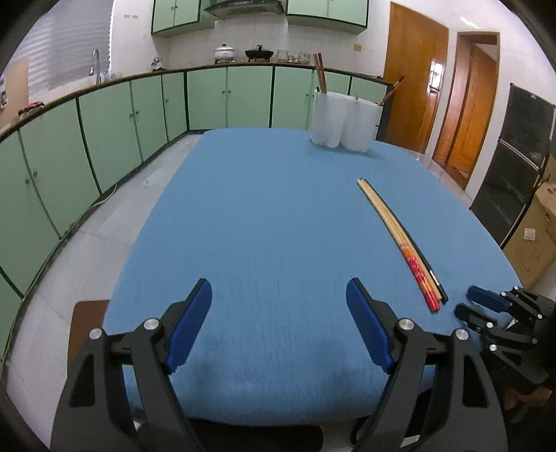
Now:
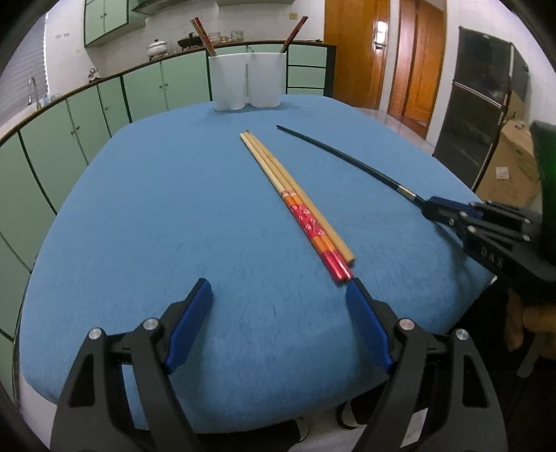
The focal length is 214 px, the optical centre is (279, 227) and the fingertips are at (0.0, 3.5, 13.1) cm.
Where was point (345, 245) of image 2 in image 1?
[437, 288]
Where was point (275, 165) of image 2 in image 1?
[392, 219]
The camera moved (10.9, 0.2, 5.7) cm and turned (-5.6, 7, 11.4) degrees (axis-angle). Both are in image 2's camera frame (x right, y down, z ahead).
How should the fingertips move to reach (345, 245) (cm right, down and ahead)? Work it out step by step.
Match in image 1: (437, 288)
Lens distortion: too large to triangulate
Depth ≈ 13.8 cm
Right of the camera = (x - centre x) × depth / focal length = (345 - 279) × 13.8 / 214 = 4.3 cm
Down from the camera = (y - centre y) × depth / focal length = (245 - 227) × 13.8 / 214 = 1.2 cm
From the fingertips = (right, down, depth) - fingertips = (4.3, 1.2, 13.8) - (0.0, 3.5, 13.1) = (4.3, -2.3, 0.7) cm
Between the fingers? no
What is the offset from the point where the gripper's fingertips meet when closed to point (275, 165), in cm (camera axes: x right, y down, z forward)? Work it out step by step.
Match in image 1: (392, 219)
Lens distortion: too large to triangulate
Depth ≈ 20.9 cm
Right of the camera = (x - centre x) × depth / focal length = (275 - 279) × 20.9 / 214 = -0.4 cm
Down from the camera = (y - centre y) × depth / focal length = (165 - 227) × 20.9 / 214 = -6.1 cm
From the fingertips = (right, down, depth) - fingertips = (-0.4, -6.1, 20.9) - (0.0, 3.5, 13.1) = (-0.4, -9.6, 7.8) cm
Between the fingers? no
